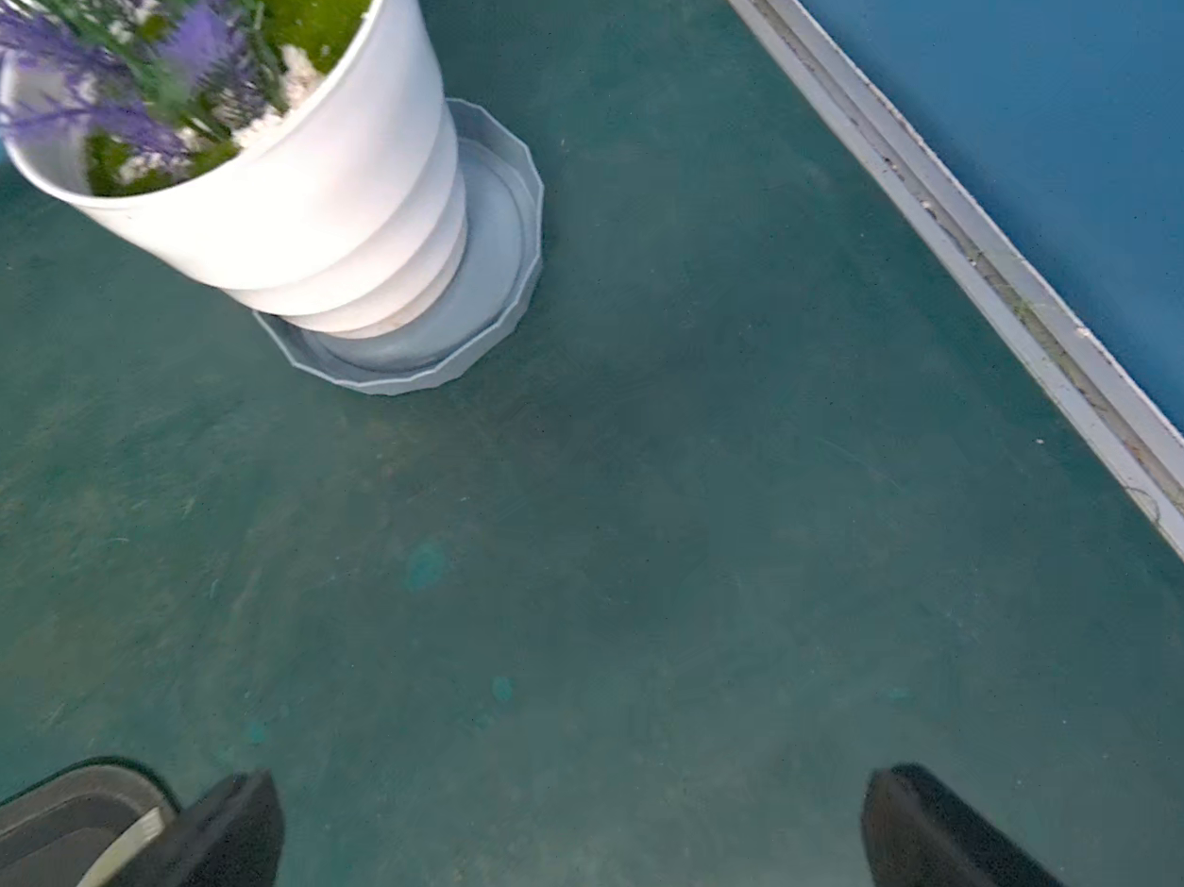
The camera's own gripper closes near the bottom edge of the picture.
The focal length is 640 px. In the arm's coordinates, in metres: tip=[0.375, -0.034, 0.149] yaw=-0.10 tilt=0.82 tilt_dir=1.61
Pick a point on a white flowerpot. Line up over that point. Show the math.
White flowerpot: at (329, 185)
Going straight down, the gripper lands at: (617, 765)
Offset right in the picture ≈ -0.073 m
Offset up in the picture ≈ 0.151 m
Picture right, in the arm's axes = (cos(yaw), sin(yaw)) = (cos(-0.10), sin(-0.10)) = (0.995, -0.100)
Picture up, in the arm's axes = (-sin(yaw), cos(yaw)) = (0.100, 0.995)
Move = offset right · picture right + offset up · picture up = -0.073 · (0.995, -0.100) + 0.151 · (0.100, 0.995) = (-0.058, 0.158) m
New position = tip + move = (0.375, -0.034) + (-0.058, 0.158) = (0.317, 0.124) m
Distance to move = √((-0.058)² + 0.158²) = 0.168 m
Lined up before moving (within 0.02 m)? 0.168 ≥ 0.02, so no
